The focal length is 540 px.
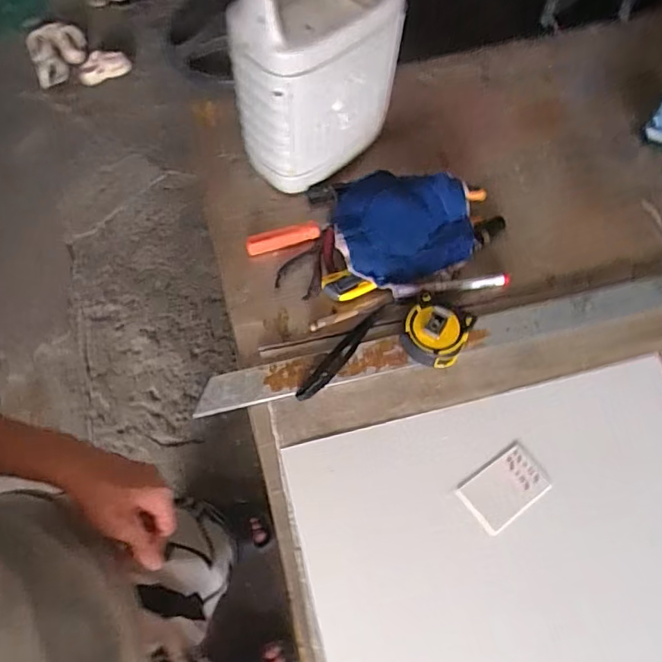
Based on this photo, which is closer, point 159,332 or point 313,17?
point 313,17

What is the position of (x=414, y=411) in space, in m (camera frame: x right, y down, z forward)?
(0.086, 0.084, 0.561)

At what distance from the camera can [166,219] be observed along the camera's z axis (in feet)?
5.586

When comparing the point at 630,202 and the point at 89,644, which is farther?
the point at 630,202

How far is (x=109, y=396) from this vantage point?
4.651 feet

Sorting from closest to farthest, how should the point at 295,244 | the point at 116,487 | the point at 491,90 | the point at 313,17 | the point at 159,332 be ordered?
the point at 116,487 < the point at 313,17 < the point at 295,244 < the point at 491,90 < the point at 159,332

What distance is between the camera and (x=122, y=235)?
1675 millimetres

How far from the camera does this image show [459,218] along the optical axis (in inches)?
25.05

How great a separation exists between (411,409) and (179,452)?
0.955 m

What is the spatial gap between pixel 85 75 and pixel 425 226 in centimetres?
192.2

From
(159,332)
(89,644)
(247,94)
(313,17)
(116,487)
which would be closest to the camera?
(89,644)

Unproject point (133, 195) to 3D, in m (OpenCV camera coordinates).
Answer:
(-0.638, -0.438, 1.754)

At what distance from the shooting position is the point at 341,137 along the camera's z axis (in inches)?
25.26

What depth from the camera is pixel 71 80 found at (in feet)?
6.645

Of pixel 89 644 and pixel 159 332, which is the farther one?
pixel 159 332

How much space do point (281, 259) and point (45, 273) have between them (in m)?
1.277

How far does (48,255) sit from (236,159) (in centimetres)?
120.4

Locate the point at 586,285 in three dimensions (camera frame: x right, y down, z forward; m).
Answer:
(0.292, -0.052, 0.621)

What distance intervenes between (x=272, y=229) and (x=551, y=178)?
37.7cm

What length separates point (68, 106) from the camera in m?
1.908

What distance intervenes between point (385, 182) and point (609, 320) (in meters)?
0.296

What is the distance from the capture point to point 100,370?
1446 millimetres

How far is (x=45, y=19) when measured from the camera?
6.985 feet
